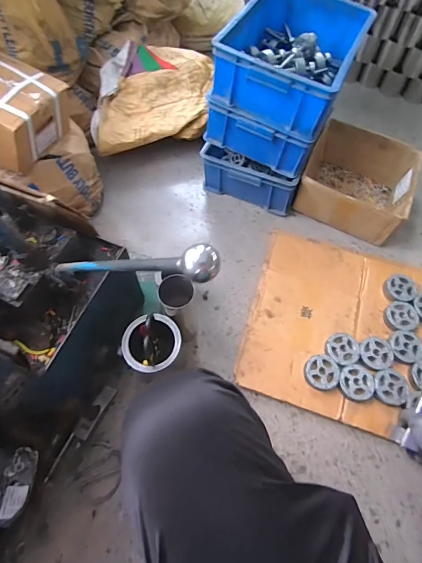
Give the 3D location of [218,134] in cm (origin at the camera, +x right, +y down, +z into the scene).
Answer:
(2.1, -41.9, 99.1)

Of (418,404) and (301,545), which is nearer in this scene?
(301,545)

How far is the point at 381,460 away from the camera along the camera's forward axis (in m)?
0.83

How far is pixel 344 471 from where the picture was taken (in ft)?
2.69

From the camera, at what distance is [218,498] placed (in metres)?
0.37

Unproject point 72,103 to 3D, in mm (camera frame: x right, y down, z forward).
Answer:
(-458, -591, 1155)

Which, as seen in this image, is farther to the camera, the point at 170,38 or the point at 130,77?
the point at 170,38

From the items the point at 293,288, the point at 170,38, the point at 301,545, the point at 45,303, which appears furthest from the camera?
the point at 170,38

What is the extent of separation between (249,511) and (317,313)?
652mm

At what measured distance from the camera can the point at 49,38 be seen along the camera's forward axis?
977 millimetres

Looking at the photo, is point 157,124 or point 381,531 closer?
point 381,531

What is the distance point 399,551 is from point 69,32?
1563 millimetres

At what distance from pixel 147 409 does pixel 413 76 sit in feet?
5.18

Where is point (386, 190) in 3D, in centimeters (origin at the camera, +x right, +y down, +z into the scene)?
(57.4, -30.0, 115.1)

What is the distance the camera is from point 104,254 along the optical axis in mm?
751

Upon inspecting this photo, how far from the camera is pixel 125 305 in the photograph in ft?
2.84

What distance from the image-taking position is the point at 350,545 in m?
0.41

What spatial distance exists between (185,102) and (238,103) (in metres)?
0.35

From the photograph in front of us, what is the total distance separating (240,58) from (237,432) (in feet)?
2.48

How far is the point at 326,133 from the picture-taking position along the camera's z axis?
1.16 metres

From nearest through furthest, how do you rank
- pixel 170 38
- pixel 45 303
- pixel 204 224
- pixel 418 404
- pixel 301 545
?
pixel 301 545 → pixel 45 303 → pixel 418 404 → pixel 204 224 → pixel 170 38

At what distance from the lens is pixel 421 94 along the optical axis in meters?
1.37

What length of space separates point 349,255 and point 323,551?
0.78 metres
